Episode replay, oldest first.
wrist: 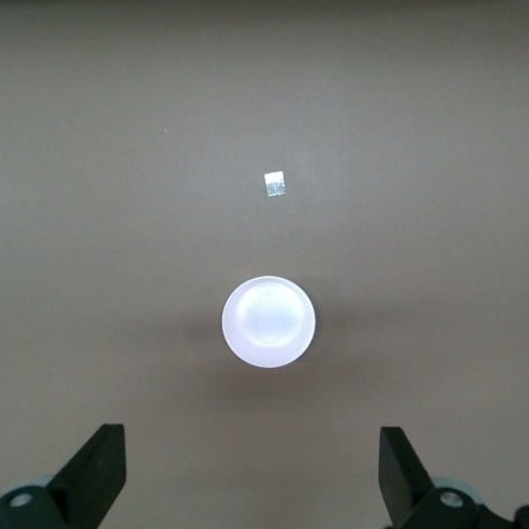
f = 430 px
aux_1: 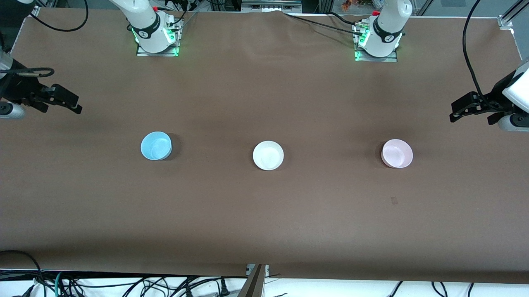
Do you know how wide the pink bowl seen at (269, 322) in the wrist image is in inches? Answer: About 5 in across.
